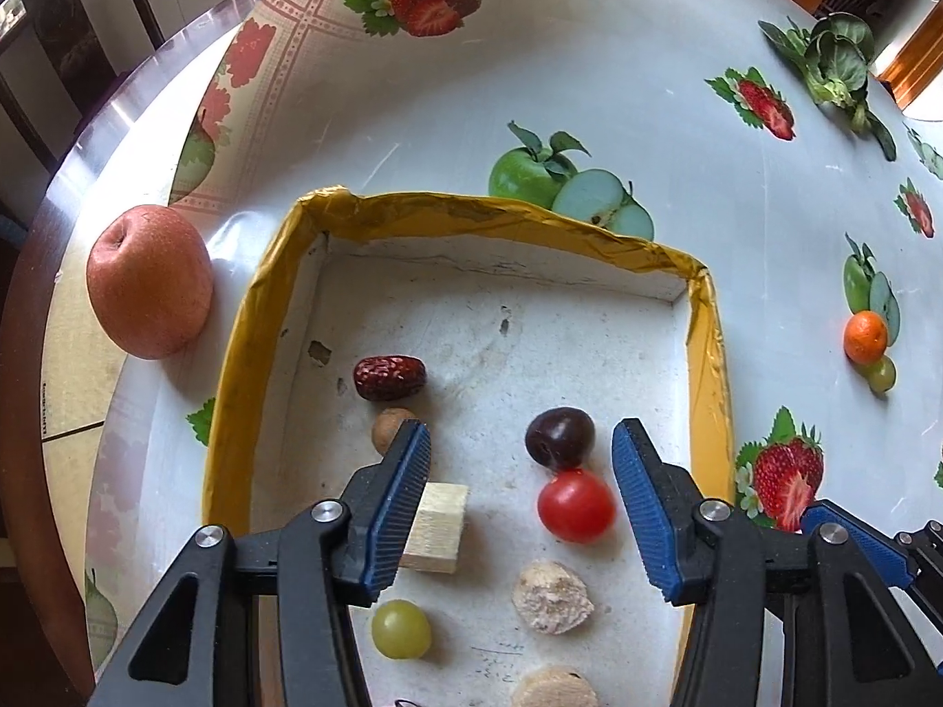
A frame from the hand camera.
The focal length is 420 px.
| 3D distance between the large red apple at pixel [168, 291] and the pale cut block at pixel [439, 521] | 15 cm |
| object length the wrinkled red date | 3 cm |
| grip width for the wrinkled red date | 2 cm |
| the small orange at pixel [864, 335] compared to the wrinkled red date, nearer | the wrinkled red date |
